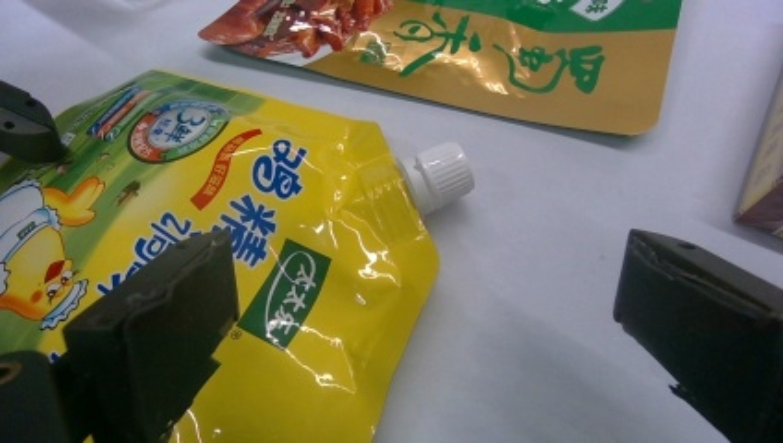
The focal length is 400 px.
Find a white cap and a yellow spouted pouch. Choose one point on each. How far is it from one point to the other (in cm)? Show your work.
White cap: at (438, 174), depth ≈ 13.0 cm
Yellow spouted pouch: at (200, 157), depth ≈ 15.1 cm
Offset across the image ≈ 8.8 cm
Depth offset = 15.1 - 13.0 = 2.1 cm
Distance = √(offset across the image² + depth offset²) = √(8.8² + 2.1²) = 9.0 cm
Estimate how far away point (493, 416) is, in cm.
11.7
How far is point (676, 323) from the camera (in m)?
0.072
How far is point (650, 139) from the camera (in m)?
0.158
